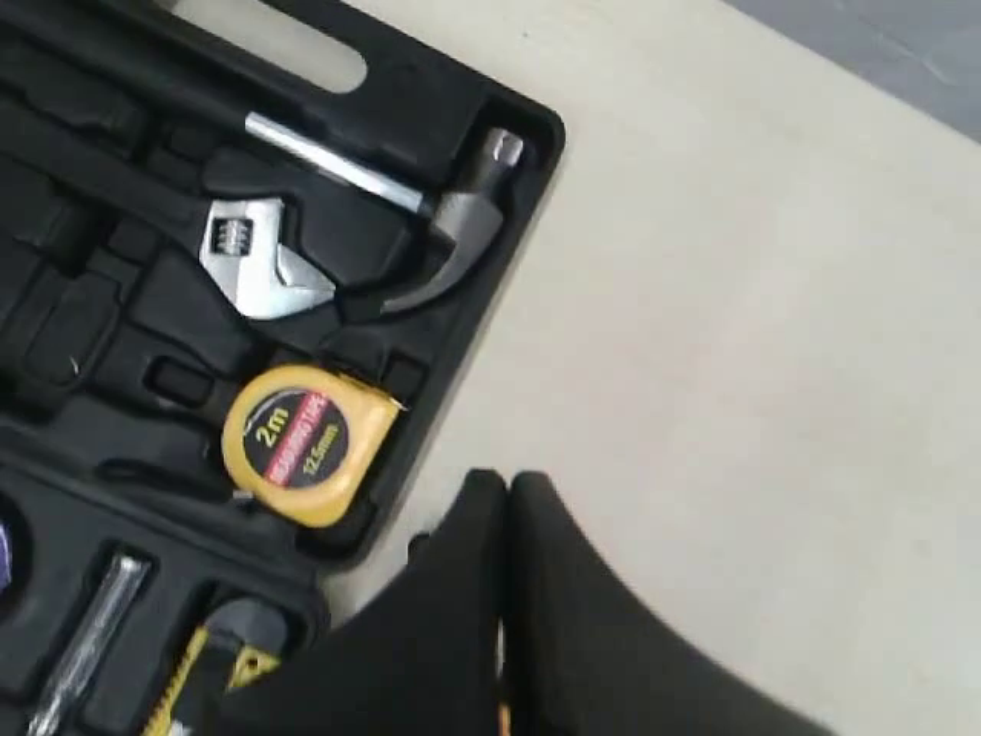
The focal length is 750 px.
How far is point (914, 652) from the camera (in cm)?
34.6
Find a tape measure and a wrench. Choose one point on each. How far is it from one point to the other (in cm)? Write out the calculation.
Tape measure: at (292, 442), depth ≈ 28.1 cm
Wrench: at (252, 259), depth ≈ 29.2 cm
Difference in the image plane ≈ 7.1 cm
Depth difference = 29.2 - 28.1 = 1.1 cm
Total distance = sqrt(difference in the image plane^2 + depth difference^2) = sqrt(7.1^2 + 1.1^2) = 7.2 cm
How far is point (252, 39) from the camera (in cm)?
31.4
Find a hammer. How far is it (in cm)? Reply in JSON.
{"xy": [446, 213], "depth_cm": 30.5}
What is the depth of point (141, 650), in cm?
27.5
